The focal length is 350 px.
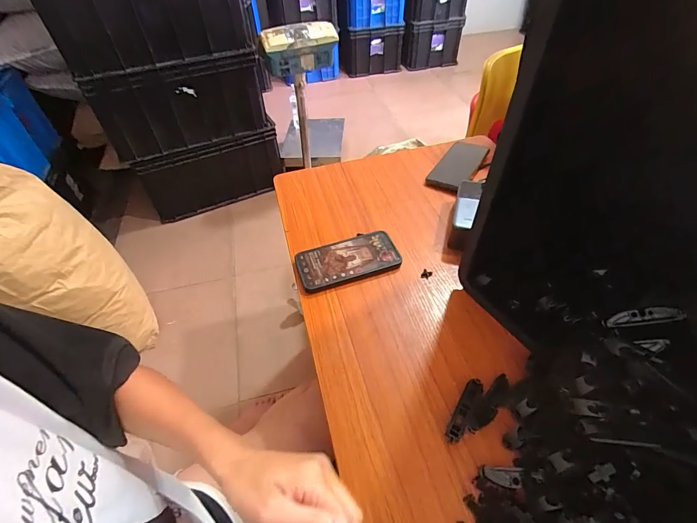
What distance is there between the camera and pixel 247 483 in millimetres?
249

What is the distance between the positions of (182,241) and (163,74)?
661mm

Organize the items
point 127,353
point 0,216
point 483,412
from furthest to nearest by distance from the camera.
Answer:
point 0,216, point 483,412, point 127,353

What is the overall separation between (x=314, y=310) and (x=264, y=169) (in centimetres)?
131.5

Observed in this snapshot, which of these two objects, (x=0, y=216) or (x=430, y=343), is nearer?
(x=430, y=343)

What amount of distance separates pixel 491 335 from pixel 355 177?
0.41 m

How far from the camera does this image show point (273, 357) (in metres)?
1.16

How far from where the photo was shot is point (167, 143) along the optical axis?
1.40m

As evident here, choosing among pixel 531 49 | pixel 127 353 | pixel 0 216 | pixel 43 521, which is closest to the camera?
pixel 43 521

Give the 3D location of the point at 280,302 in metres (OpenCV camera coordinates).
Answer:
(-0.252, 0.153, 1.291)

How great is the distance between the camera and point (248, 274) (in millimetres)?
1408

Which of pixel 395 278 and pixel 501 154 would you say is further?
pixel 395 278

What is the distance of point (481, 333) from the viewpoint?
1.592 ft

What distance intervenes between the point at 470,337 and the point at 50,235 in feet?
3.42

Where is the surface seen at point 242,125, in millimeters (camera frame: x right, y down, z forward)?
(-457, -589, 1509)

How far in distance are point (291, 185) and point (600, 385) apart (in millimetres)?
598

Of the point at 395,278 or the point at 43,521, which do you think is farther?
the point at 395,278

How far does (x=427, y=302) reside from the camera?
51.9 centimetres

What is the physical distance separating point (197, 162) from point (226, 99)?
1.111ft

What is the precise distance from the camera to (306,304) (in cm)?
52.0

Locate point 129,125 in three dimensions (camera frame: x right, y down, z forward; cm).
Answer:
(-82.1, -50.9, 131.0)

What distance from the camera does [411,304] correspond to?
0.52 meters

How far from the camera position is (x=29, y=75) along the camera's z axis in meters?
1.48
